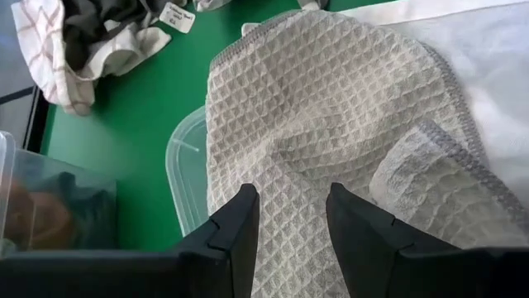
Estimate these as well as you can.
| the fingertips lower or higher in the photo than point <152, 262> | Higher. |
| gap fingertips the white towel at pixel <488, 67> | 0.110 m. |
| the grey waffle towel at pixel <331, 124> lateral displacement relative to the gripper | 0.029 m right. |
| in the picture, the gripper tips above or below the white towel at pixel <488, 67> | Below. |
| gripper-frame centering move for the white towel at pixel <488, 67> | 0.093 m right, 0.050 m up. |
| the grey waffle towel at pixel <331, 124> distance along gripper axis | 0.060 m. |
